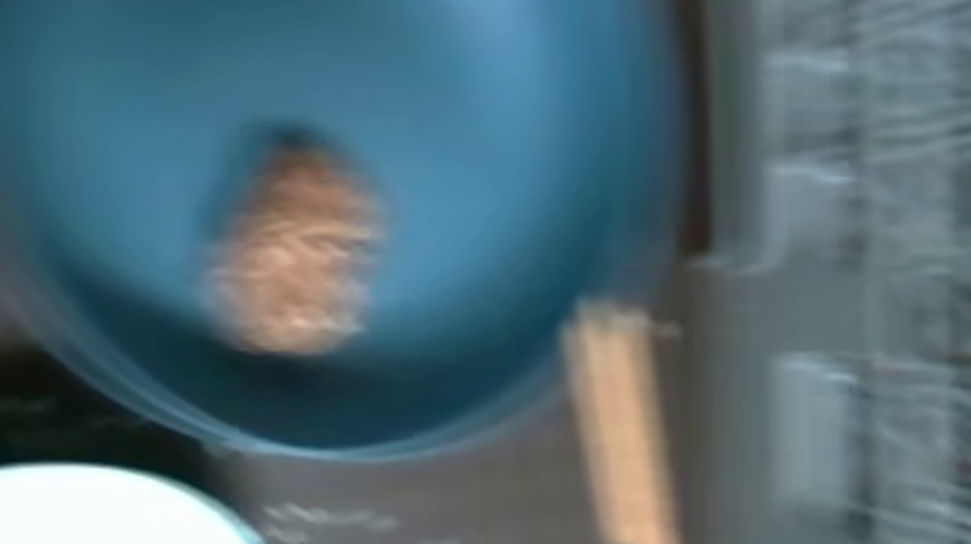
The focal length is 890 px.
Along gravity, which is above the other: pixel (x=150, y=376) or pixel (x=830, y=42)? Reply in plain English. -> Pixel (x=830, y=42) is higher.
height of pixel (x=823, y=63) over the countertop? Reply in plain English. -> Its height is 5.4 centimetres.
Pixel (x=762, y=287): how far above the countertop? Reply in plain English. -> It's 2.7 centimetres up.
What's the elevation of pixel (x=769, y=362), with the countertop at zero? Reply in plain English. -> Its height is 3.1 centimetres.
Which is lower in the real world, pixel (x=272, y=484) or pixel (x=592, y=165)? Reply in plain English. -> It's pixel (x=272, y=484).
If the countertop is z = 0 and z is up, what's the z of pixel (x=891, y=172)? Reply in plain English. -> Its height is 7.8 centimetres.
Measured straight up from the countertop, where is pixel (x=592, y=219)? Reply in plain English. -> It's 2.6 centimetres up.
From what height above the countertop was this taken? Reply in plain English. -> The camera is at 28.7 centimetres.
